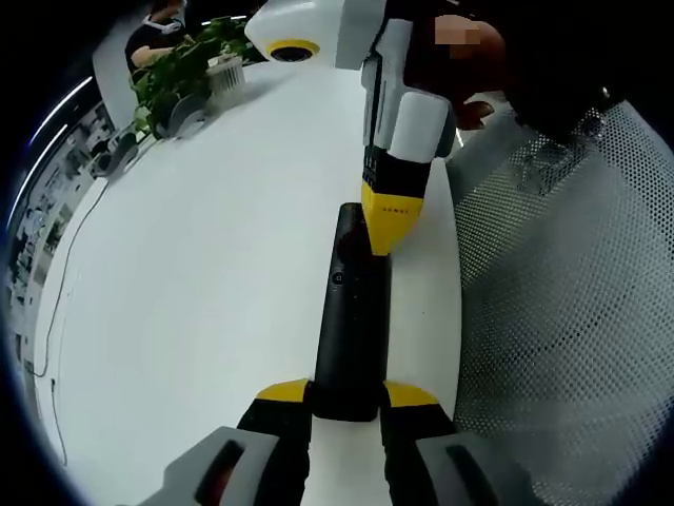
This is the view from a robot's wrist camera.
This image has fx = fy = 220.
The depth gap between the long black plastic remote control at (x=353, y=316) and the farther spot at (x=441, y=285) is 2.1 centimetres.
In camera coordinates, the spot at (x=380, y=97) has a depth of 8.0 centimetres.
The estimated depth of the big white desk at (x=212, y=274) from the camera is 15.9 centimetres.
